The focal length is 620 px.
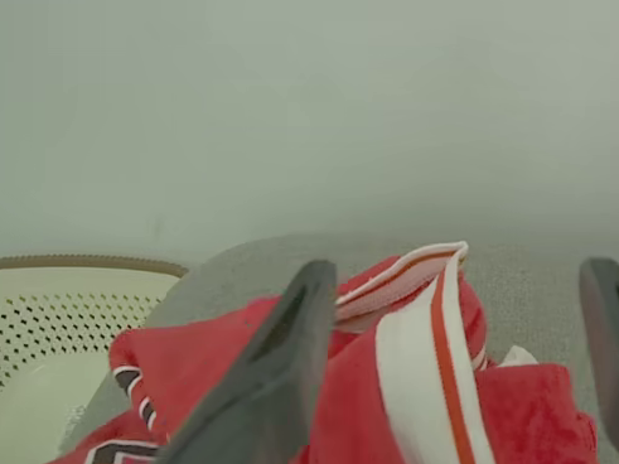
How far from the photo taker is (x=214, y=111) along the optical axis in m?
0.470

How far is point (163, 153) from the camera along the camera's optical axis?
51.0 centimetres

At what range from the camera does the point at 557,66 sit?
367 millimetres

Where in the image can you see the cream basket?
(8, 359)

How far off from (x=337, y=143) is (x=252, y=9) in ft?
0.350

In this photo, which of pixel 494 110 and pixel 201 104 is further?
pixel 201 104

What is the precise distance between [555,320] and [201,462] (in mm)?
263

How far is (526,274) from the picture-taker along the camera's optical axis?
33.1cm

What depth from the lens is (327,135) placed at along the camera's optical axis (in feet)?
1.488

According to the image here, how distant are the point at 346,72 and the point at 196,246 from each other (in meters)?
0.227

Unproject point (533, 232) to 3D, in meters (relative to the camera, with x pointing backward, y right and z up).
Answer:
(-0.455, 0.170, -0.001)

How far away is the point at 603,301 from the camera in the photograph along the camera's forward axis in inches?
3.46

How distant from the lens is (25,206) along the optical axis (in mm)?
595

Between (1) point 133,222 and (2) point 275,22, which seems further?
(1) point 133,222

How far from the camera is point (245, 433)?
0.257 feet

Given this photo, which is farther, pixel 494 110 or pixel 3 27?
pixel 3 27

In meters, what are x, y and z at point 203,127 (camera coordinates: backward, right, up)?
(-0.482, -0.076, 0.077)

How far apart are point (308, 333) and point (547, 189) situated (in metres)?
0.376
